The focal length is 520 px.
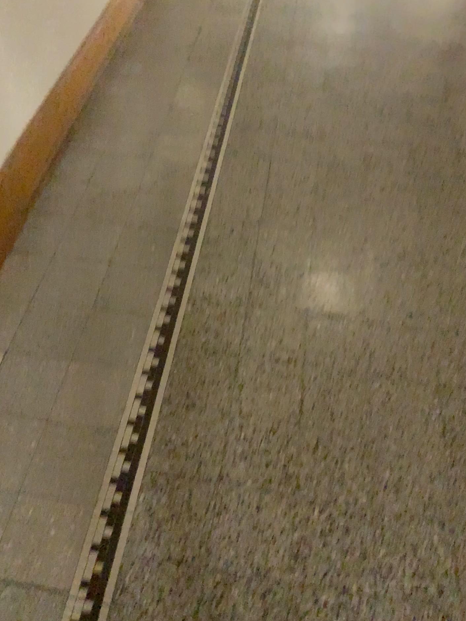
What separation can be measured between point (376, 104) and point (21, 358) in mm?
1980

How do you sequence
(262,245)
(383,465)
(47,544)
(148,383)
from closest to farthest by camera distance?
(47,544) → (383,465) → (148,383) → (262,245)

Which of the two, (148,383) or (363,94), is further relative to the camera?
(363,94)

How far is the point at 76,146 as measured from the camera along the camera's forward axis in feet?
7.36

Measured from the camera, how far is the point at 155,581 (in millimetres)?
1242

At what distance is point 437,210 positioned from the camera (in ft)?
6.73

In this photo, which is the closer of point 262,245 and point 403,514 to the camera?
point 403,514

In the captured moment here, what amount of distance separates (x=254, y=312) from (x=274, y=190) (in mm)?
623

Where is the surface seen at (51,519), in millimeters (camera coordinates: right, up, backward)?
(-451, -521, -1309)

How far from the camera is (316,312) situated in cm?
173

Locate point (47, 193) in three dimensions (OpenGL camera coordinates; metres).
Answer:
(-0.73, 0.46, -2.05)

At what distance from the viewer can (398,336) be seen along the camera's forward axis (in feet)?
5.52

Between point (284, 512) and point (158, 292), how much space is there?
808 millimetres

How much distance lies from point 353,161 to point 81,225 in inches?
45.9

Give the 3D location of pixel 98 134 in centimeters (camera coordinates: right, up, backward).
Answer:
(-59, 78, -230)

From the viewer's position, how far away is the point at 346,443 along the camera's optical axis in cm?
146

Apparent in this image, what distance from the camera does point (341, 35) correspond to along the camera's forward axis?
2.93 metres

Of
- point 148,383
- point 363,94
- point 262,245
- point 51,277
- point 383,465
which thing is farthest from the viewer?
point 363,94

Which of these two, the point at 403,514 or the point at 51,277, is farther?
the point at 51,277

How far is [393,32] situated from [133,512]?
2906 millimetres

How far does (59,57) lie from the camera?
2.09 m

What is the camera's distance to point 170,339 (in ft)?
5.42

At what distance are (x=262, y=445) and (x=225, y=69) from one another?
6.64 ft
